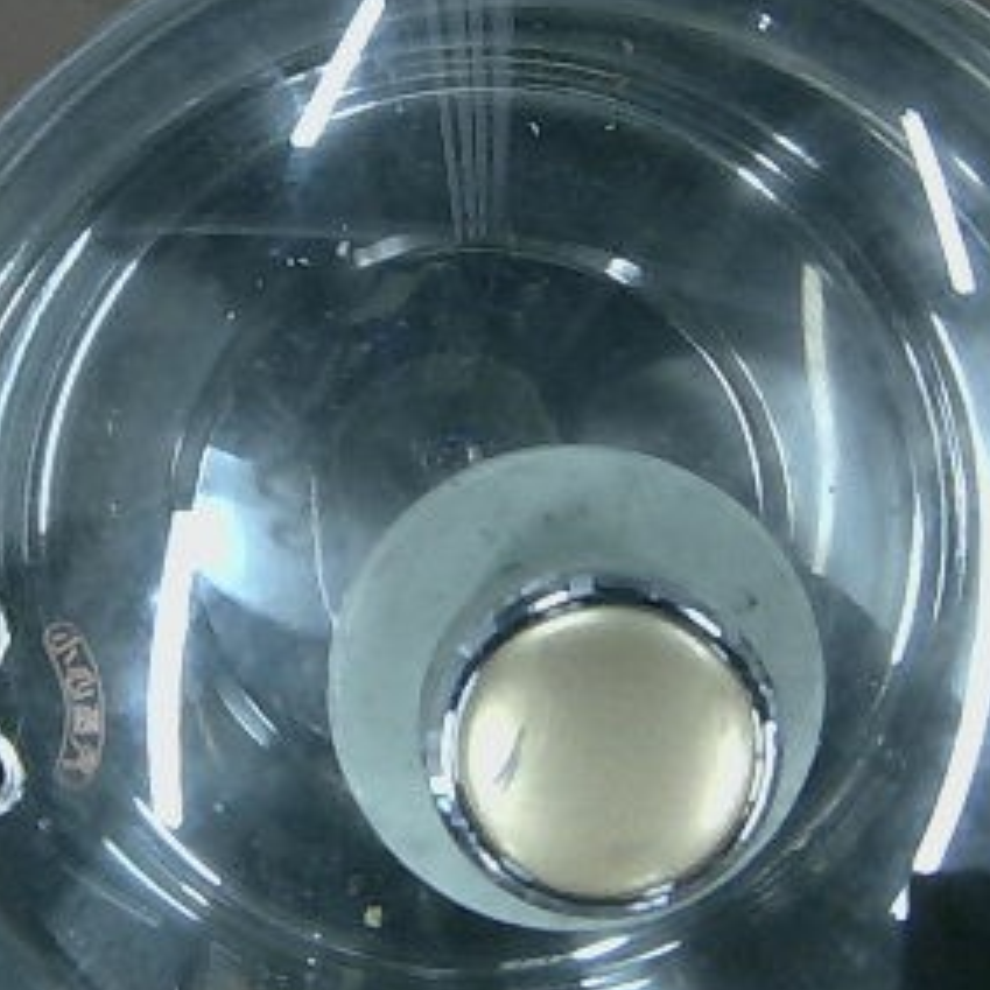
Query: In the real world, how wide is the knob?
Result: 3.9 centimeters
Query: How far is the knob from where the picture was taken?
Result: 20.2 centimeters
